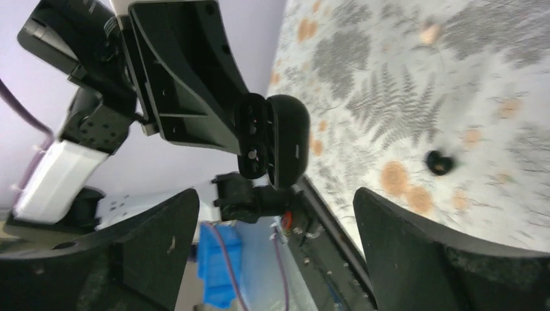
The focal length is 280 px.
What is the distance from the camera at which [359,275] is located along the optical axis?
37.1 centimetres

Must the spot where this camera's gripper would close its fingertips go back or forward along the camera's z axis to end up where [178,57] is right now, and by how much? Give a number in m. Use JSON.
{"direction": "forward", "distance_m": 0.034}

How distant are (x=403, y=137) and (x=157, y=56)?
25.6cm

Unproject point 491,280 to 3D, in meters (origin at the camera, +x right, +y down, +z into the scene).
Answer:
(0.041, 0.023, 0.053)

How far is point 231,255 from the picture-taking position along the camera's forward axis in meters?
0.87

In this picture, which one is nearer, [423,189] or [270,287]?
[423,189]

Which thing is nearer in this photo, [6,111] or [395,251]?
[395,251]

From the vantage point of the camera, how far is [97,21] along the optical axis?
0.24 m

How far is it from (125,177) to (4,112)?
28.3 cm

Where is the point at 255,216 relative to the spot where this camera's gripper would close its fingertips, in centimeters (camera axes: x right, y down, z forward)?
(-4.1, 8.8, 37.1)

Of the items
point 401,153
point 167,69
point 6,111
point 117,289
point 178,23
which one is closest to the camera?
point 117,289

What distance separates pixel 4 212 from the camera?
27.56 inches

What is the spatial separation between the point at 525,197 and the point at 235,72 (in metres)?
0.23

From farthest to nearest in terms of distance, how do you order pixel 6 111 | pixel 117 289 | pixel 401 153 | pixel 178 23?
pixel 6 111 > pixel 401 153 > pixel 178 23 > pixel 117 289

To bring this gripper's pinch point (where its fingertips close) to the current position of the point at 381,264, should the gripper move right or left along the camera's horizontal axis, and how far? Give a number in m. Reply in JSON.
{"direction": "right", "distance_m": 0.042}

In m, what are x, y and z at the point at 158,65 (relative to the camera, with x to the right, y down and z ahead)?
(-0.083, -0.065, 0.193)

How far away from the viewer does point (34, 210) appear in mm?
375

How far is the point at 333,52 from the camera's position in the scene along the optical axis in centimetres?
44.2

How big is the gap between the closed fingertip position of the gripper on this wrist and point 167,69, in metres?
0.11

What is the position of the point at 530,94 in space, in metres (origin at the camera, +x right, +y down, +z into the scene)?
(0.184, -0.047, 0.203)

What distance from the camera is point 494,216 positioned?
0.729ft

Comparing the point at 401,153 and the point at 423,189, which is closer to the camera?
the point at 423,189

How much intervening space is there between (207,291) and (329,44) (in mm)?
789

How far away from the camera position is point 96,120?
11.29 inches

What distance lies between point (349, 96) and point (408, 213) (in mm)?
322

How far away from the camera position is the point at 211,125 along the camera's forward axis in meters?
0.19

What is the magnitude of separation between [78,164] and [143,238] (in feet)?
1.03
